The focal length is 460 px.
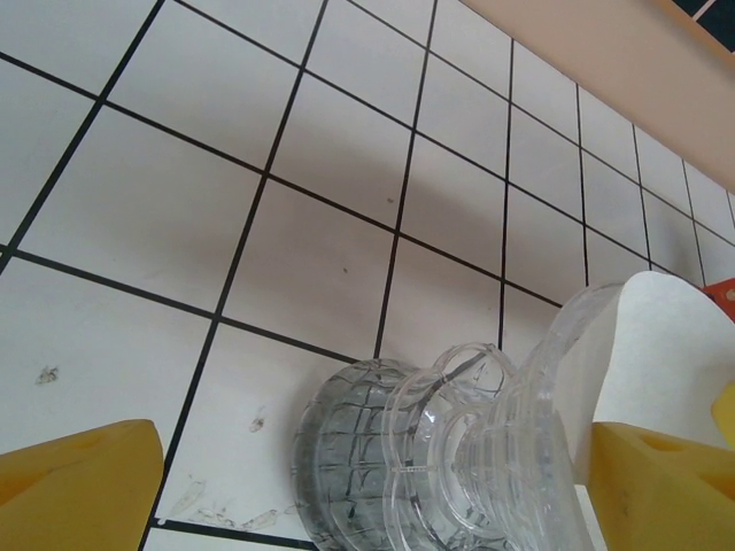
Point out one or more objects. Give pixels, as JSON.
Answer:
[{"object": "clear ribbed dripper", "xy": [459, 471]}]

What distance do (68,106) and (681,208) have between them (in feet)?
2.058

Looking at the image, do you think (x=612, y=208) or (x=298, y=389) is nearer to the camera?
(x=298, y=389)

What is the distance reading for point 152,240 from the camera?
0.801 ft

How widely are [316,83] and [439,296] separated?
0.598 feet

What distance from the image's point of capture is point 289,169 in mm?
301

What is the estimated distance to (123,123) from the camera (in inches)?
10.15

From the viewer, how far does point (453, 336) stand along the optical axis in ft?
1.047

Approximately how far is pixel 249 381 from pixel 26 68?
0.681ft

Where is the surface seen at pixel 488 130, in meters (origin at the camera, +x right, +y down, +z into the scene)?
(0.114, -0.136, 0.417)

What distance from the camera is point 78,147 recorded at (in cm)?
24.2

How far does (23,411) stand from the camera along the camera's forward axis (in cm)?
19.5

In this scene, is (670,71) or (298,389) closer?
(298,389)

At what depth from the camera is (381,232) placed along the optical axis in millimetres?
320

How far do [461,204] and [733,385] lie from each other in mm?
250

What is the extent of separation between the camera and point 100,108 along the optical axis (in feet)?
0.834

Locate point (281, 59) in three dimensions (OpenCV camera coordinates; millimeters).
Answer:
(-61, -160, 329)

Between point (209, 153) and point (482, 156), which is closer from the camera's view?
point (209, 153)
